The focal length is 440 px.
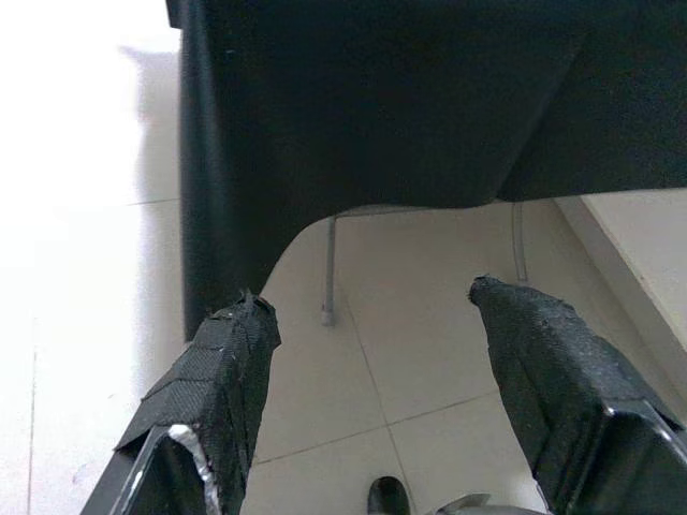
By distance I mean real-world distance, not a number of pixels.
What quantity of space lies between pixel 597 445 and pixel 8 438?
0.84m

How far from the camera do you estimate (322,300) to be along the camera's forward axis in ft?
2.77

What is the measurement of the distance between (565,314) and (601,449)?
2.3cm

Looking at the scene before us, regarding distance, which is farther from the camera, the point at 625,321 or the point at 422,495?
the point at 625,321

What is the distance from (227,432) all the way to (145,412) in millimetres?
13

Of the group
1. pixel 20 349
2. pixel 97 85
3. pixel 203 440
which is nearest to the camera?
pixel 203 440

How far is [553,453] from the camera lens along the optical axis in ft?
0.23

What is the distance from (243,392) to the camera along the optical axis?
0.252 ft

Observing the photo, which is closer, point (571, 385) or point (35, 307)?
point (571, 385)

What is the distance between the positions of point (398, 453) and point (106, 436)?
468mm

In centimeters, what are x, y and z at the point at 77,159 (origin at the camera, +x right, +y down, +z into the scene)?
(-55.5, -20.1, 87.8)

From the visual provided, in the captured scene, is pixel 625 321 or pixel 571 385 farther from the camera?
pixel 625 321

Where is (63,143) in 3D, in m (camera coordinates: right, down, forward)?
(-0.590, -0.236, 0.887)

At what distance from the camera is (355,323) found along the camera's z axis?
838mm

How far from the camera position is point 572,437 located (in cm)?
6.5

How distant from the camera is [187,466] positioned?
0.06 meters

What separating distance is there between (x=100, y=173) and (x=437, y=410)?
0.81 metres

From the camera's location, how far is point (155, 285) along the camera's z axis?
0.80 meters

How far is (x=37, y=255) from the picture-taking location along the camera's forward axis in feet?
2.55

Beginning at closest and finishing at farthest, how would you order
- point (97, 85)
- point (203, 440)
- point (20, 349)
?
point (203, 440) < point (20, 349) < point (97, 85)

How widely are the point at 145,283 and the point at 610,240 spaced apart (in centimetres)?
103.8

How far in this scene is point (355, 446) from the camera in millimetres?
731

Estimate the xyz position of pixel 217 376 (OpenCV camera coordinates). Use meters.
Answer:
(-0.021, 0.019, 0.070)
